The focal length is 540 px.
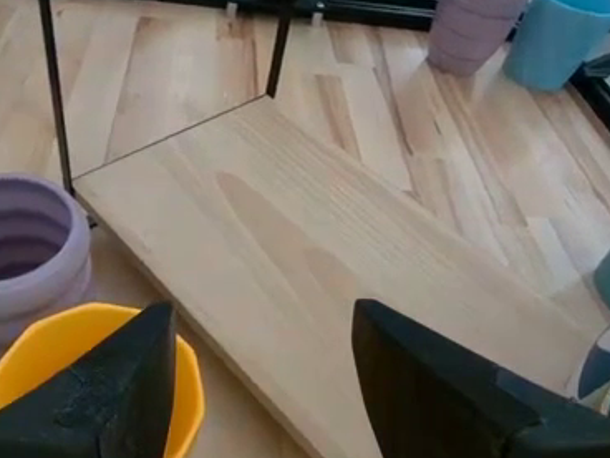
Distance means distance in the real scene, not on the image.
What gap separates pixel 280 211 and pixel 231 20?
0.375m

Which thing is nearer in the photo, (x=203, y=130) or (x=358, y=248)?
(x=358, y=248)

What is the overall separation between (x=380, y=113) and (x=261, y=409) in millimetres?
358

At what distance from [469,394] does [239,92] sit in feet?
1.699

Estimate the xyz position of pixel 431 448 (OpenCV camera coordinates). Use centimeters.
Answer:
(1.7, 3.1, 7.8)

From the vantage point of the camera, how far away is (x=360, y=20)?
0.716 meters

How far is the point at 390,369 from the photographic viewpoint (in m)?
0.090

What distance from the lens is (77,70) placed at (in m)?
0.521

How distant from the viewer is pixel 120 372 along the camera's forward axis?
6.9cm

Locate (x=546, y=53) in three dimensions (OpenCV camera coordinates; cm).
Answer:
(27.4, -20.3, 66.5)

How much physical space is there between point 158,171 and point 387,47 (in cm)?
41.1

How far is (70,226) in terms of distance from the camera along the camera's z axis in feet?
0.867

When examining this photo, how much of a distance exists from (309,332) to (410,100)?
0.368 meters

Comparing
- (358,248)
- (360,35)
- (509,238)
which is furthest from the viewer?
(360,35)

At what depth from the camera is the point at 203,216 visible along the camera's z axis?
365 millimetres

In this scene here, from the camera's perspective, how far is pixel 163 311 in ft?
0.307

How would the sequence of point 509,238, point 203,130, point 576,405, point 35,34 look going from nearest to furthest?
point 576,405, point 203,130, point 509,238, point 35,34

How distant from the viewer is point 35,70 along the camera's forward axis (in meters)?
0.507

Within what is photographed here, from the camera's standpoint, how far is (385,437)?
3.66 inches

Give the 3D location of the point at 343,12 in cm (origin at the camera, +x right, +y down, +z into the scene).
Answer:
(4.8, -28.1, 70.8)

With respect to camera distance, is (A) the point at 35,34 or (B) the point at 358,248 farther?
(A) the point at 35,34

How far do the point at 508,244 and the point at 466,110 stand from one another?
0.199 metres

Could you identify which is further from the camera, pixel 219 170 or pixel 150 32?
pixel 150 32
